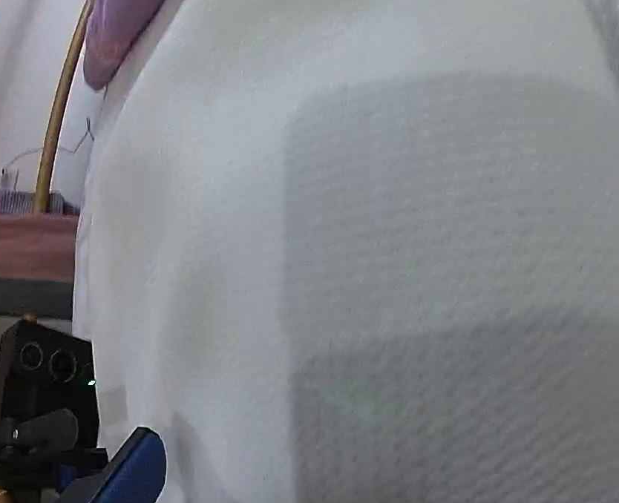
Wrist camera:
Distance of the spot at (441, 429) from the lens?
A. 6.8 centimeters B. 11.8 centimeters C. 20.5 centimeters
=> A.
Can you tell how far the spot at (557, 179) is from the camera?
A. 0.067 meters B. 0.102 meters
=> A.
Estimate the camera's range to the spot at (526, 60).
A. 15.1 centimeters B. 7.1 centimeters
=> B.
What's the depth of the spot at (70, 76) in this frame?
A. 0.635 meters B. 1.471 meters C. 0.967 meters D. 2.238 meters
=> B.
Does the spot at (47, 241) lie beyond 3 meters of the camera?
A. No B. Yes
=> A.
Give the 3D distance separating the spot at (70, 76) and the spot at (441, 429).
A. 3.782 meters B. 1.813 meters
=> B.
